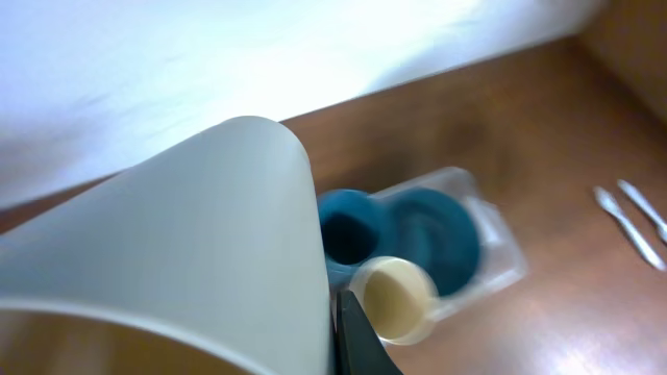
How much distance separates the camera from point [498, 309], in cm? About 55.2cm from the camera.
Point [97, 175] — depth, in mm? Point [97, 175] sits about 579mm away.
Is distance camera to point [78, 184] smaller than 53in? Yes.
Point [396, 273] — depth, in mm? 387mm, roughly.
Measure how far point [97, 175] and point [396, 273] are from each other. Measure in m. Straight line: 0.531m.
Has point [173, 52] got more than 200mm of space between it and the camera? Yes.
